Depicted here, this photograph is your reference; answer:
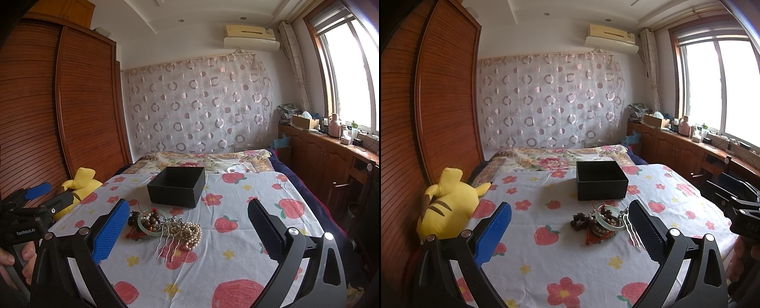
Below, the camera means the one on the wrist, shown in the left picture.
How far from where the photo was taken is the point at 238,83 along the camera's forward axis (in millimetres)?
1858

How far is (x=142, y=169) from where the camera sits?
4.044ft

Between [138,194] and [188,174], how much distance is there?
168 millimetres

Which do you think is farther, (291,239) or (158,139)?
(158,139)

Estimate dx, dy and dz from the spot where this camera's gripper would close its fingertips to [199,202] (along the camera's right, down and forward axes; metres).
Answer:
(0.026, 0.074, 0.235)

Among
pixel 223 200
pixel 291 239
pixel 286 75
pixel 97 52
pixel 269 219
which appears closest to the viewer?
pixel 291 239

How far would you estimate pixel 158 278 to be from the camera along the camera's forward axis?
0.171m

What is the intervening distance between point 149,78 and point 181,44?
75.7cm

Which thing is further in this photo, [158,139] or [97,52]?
[158,139]

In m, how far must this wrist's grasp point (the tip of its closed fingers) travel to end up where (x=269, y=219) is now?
0.073

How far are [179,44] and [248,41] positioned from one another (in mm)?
1067

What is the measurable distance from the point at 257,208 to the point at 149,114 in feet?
7.724

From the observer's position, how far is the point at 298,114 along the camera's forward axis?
5.193ft

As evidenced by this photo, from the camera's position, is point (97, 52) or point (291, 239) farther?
point (97, 52)

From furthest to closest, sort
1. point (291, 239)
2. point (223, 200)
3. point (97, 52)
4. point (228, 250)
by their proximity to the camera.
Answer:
1. point (97, 52)
2. point (223, 200)
3. point (228, 250)
4. point (291, 239)

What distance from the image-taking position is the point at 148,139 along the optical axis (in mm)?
2357

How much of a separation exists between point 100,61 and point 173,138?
62.28 inches

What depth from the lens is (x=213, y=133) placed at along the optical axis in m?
2.181

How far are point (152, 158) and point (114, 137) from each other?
0.456 metres

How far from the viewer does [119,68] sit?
1.938 meters

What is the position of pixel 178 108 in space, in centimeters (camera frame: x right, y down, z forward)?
(-15.1, -77.2, 212.4)

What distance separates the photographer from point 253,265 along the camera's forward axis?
172 mm

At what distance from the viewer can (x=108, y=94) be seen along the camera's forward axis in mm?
1134

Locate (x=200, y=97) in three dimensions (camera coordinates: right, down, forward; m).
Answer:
(0.172, -0.914, 2.027)

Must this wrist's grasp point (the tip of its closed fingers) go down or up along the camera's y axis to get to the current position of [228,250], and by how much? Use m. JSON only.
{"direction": "down", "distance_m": 0.122}

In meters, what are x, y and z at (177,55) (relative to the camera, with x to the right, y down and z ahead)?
(-0.177, -1.615, 1.849)

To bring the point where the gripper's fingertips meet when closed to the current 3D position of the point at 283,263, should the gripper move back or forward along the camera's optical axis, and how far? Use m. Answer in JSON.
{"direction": "back", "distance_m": 0.088}
